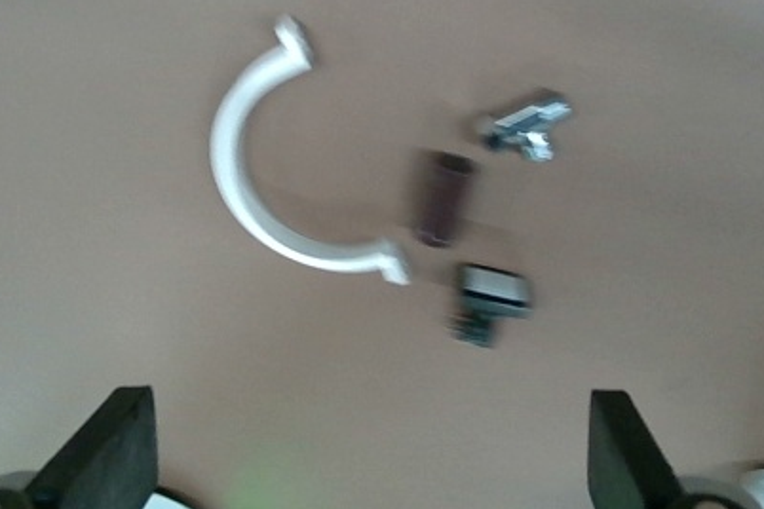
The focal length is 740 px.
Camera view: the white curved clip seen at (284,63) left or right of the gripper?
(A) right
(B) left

B

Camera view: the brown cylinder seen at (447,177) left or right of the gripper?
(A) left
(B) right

B

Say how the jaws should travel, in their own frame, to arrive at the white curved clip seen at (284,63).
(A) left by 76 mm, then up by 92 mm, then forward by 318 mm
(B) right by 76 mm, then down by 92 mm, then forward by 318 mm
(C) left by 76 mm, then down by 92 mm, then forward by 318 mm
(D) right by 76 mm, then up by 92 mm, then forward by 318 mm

A

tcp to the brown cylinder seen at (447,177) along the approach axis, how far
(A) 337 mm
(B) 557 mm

A

